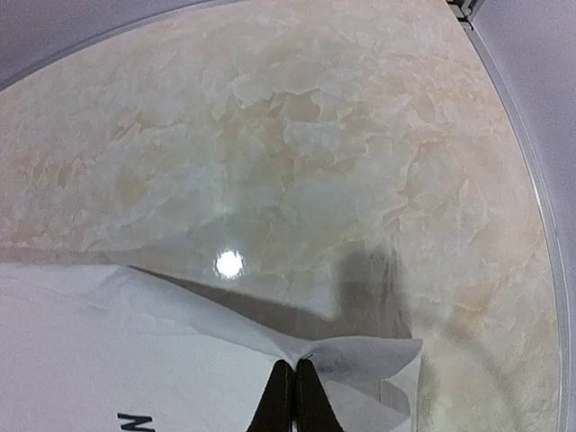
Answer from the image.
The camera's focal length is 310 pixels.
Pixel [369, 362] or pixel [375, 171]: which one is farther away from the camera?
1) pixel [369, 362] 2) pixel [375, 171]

2

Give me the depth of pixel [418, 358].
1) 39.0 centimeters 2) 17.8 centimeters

2

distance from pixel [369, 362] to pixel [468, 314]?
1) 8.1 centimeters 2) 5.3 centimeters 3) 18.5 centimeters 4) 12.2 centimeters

1

